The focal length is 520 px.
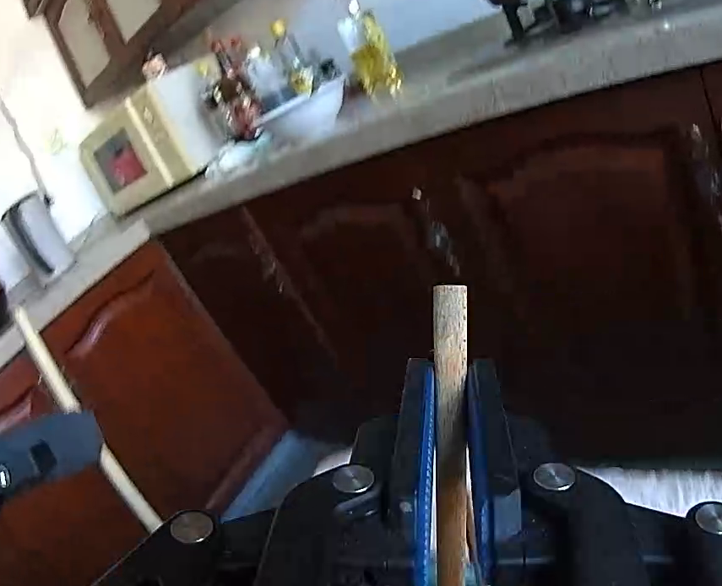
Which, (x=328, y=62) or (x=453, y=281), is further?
(x=328, y=62)

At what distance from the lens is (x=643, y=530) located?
0.07 metres

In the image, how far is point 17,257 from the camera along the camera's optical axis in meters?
1.40

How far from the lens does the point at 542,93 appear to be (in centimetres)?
53.6

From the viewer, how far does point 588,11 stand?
0.67m

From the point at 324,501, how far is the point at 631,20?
64.5 cm

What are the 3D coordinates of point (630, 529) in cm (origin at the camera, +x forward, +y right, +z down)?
(6.4, 3.8, 3.6)

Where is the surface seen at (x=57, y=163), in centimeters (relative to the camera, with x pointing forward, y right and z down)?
(149.2, -103.2, -39.7)

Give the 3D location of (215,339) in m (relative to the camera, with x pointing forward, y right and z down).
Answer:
(1.327, -0.381, 0.123)

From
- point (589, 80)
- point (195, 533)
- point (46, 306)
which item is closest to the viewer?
point (195, 533)

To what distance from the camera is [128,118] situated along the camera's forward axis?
1.28 metres

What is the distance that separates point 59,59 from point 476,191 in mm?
1603

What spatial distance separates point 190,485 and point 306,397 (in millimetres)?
399

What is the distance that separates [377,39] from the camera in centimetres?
100.8

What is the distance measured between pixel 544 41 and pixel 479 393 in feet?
2.16

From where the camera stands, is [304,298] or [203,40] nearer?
[304,298]

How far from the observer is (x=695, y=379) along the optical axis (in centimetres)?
68.0

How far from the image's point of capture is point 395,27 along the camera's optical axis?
1.16 m

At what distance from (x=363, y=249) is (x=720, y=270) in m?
0.56

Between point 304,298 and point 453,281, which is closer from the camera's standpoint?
point 453,281

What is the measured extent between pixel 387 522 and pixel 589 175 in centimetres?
60.9

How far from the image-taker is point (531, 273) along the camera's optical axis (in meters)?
0.72

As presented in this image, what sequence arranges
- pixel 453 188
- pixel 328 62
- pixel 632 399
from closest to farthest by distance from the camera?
1. pixel 453 188
2. pixel 632 399
3. pixel 328 62
